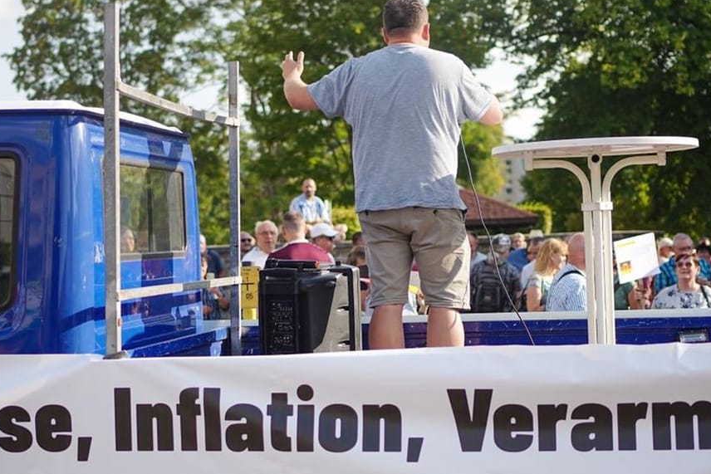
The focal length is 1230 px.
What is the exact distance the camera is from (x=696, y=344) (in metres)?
3.81

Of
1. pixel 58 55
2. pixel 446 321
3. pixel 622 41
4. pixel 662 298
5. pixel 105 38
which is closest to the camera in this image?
pixel 105 38

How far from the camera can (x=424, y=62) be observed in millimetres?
4676

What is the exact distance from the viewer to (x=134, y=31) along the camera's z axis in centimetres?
4218

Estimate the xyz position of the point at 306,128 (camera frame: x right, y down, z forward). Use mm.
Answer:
(-1365, -3040, 34487)

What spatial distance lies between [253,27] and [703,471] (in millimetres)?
33859

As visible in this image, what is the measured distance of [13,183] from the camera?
4.23m

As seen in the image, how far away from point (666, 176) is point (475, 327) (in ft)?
96.8

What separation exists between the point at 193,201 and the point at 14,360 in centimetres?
174

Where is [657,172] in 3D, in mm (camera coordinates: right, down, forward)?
(8116, -1734, 33449)

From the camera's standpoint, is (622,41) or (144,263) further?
(622,41)

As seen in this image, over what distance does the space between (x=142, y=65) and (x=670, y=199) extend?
729 inches

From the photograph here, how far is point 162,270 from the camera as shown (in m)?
5.23

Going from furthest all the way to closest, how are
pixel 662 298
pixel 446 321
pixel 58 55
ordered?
pixel 58 55, pixel 662 298, pixel 446 321

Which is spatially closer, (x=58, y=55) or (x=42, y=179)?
(x=42, y=179)

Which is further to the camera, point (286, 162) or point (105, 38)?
point (286, 162)

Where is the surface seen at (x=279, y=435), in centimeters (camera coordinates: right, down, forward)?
(-24, 62, 384)

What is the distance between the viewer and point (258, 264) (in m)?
10.7

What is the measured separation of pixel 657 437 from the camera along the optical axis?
3709 millimetres

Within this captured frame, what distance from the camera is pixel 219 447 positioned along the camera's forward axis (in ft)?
12.7

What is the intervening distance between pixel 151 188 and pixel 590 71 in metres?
28.7

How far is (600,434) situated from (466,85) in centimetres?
159

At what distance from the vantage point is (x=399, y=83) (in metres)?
4.67
